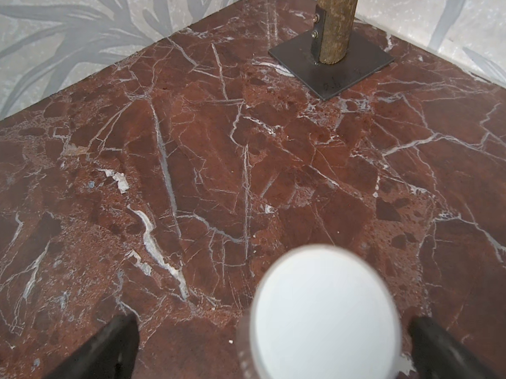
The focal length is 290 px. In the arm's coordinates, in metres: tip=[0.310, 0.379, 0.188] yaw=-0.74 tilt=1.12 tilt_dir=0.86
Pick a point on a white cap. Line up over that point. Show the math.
White cap: at (325, 330)
Going straight down, the gripper lands at: (271, 327)
Offset right in the picture ≈ 0.015 m
Offset up in the picture ≈ -0.005 m
Picture right, in the arm's axes = (cos(yaw), sin(yaw)) = (cos(-0.74), sin(-0.74)) = (0.738, -0.674)
Picture up, in the arm's axes = (-sin(yaw), cos(yaw)) = (0.674, 0.738)
Move = offset right × picture right + offset up × picture up = 0.015 × (0.738, -0.674) + (-0.005) × (0.674, 0.738) = (0.008, -0.014) m
Target = tip + move = (0.310, 0.379) + (0.008, -0.014) = (0.318, 0.365) m
Length of the move = √(0.008² + (-0.014)²) = 0.016 m
Lined up before moving (within 0.02 m)? 0.016 < 0.02, so yes
